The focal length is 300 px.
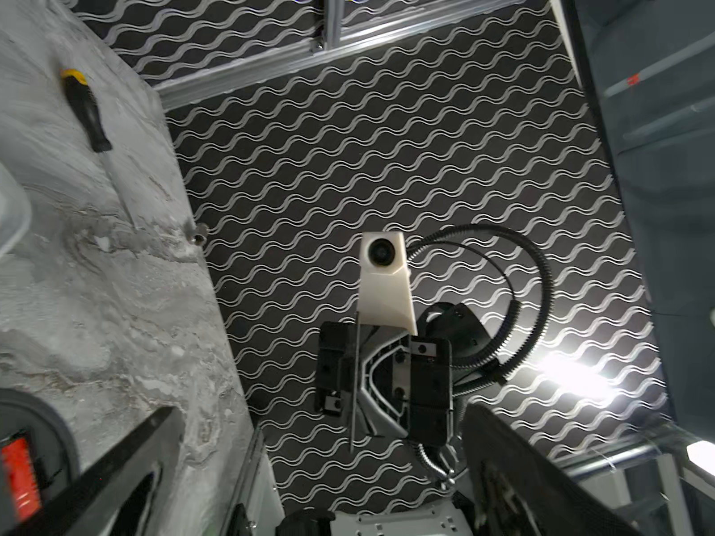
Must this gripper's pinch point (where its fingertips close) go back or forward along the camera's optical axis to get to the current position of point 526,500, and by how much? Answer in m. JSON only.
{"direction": "back", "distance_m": 0.021}

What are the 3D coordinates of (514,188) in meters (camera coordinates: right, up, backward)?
(0.369, 0.181, -0.758)

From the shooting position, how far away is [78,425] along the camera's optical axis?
9.37 inches

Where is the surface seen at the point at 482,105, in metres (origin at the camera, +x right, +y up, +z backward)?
(0.297, 0.370, -0.747)

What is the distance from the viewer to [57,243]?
9.95 inches

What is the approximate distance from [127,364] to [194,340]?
0.174 metres

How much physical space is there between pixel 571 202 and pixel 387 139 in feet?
1.530

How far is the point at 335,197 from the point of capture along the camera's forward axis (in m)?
0.700

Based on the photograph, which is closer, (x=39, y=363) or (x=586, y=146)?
(x=39, y=363)

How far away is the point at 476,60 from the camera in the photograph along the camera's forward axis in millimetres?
745

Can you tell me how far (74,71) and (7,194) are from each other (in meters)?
0.237

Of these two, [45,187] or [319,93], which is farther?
[319,93]

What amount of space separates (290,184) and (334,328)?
1.615 ft

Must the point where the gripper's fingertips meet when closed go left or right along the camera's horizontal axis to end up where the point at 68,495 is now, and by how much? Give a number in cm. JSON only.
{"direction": "left", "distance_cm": 4.8}

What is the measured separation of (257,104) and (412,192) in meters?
0.415

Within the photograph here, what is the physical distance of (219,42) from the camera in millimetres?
568

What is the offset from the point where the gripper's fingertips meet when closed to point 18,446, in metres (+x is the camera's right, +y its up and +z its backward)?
(-0.175, -0.046, -0.051)

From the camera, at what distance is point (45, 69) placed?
0.925 feet

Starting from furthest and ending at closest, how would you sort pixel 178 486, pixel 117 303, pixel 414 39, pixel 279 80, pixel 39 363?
pixel 414 39, pixel 279 80, pixel 178 486, pixel 117 303, pixel 39 363

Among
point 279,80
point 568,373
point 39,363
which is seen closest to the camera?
point 39,363

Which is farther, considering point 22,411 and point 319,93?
point 319,93

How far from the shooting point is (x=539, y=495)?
71 millimetres

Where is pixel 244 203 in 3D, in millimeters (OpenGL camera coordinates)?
(-267, 142, -670)

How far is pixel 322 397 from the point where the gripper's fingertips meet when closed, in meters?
0.175

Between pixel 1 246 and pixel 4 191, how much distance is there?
0.115 feet

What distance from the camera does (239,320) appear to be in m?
0.670

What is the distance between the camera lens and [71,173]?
288 millimetres
